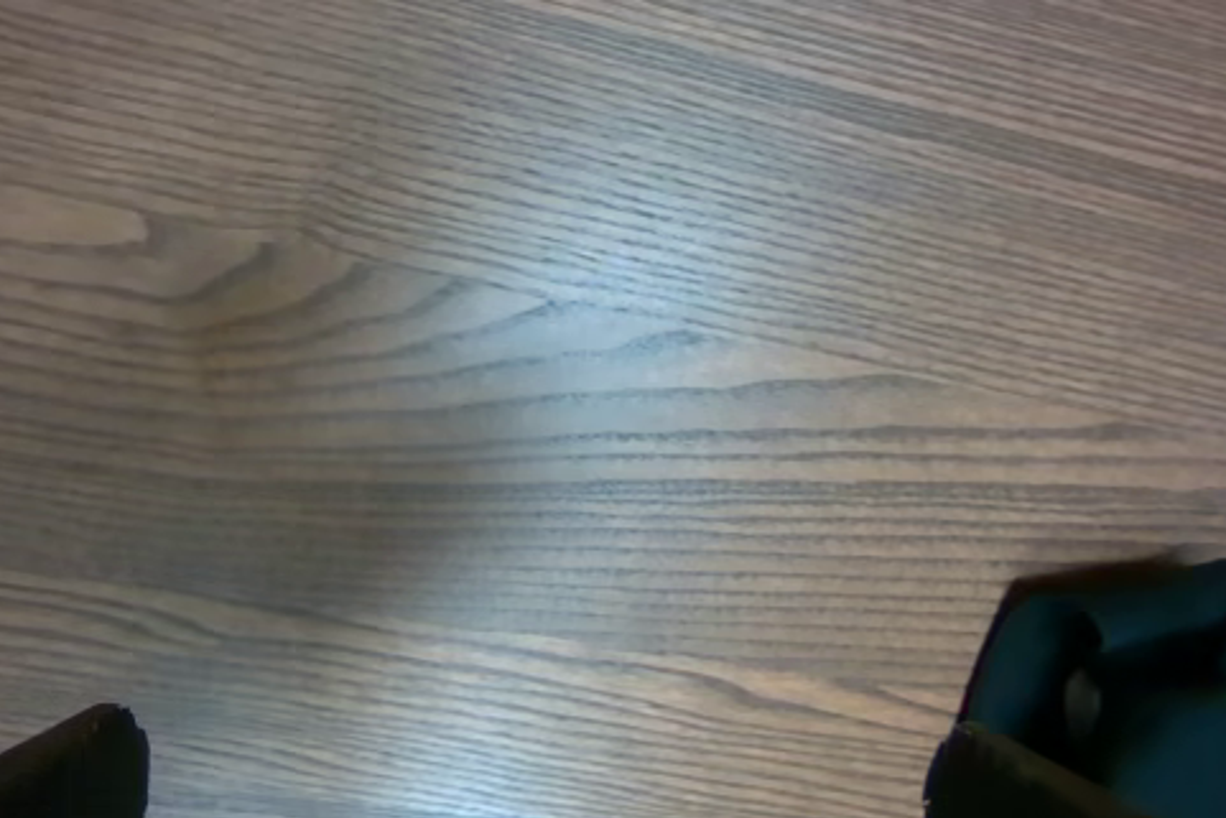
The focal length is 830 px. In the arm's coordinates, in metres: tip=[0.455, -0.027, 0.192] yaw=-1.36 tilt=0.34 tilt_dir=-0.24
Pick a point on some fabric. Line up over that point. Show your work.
Fabric: at (1166, 679)
Going straight down, the gripper lands at: (456, 475)
Error right in the picture: about 0.256 m
Error up in the picture: about -0.074 m
Picture right, in the arm's axes = (cos(yaw), sin(yaw)) = (cos(-1.36), sin(-1.36)) = (0.209, -0.978)
Picture up, in the arm's axes = (-sin(yaw), cos(yaw)) = (0.978, 0.209)
Move = error right * picture right + error up * picture up = 0.256 * (0.209, -0.978) + (-0.074) * (0.978, 0.209) = (-0.019, -0.266) m
Goal = tip + move = (0.455, -0.027) + (-0.019, -0.266) = (0.436, -0.293) m
Distance to move = sqrt((-0.019)^2 + (-0.266)^2) = 0.267 m
Lined up before moving (within 0.02 m)? 0.267 >= 0.02, so no
